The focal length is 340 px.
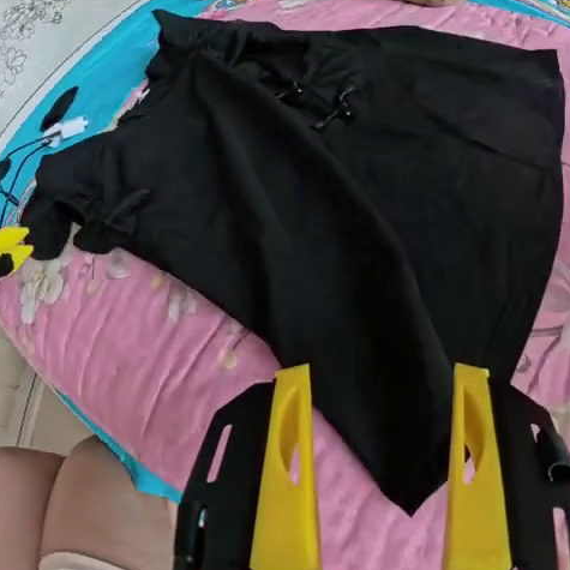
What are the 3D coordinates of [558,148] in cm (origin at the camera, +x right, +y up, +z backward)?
(28.6, 17.6, -28.6)

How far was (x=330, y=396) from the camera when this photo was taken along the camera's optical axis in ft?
0.78

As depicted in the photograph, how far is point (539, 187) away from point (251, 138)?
0.30 meters

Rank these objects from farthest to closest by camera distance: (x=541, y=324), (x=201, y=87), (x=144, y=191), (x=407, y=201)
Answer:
(x=201, y=87) → (x=144, y=191) → (x=407, y=201) → (x=541, y=324)

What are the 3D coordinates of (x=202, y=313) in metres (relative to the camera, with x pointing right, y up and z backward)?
(-0.075, -0.024, -0.309)

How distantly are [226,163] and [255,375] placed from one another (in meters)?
0.23

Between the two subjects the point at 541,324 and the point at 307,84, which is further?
the point at 307,84

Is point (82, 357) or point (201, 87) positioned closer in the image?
point (82, 357)

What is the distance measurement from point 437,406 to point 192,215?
288 mm

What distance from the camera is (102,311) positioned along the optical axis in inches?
14.10

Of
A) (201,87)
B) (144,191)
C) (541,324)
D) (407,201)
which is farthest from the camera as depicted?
(201,87)

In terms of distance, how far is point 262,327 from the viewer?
279 mm

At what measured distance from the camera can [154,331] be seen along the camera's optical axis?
32.1 cm

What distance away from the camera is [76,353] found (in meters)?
0.36

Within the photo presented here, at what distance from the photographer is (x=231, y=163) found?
1.193 feet

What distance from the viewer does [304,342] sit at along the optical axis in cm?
26.0

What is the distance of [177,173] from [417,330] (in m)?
0.31

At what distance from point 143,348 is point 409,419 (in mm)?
253

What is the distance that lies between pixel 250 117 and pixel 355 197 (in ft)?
0.59

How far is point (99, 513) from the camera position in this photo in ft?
0.97

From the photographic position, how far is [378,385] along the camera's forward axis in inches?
9.03

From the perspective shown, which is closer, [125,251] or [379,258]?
[379,258]

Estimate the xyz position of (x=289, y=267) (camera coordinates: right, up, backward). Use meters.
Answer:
(0.004, 0.015, -0.292)
